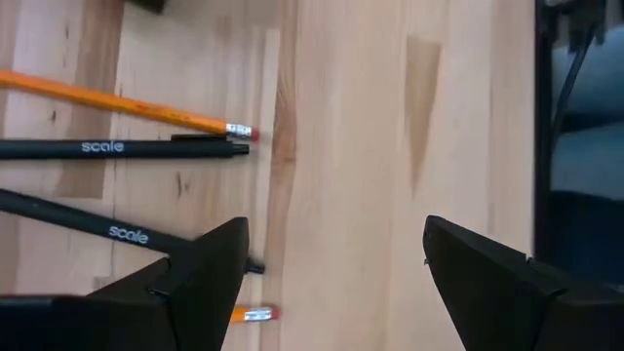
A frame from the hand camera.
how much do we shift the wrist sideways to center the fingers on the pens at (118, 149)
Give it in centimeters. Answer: 11.1cm left
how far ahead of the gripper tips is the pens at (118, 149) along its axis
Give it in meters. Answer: approximately 0.060m
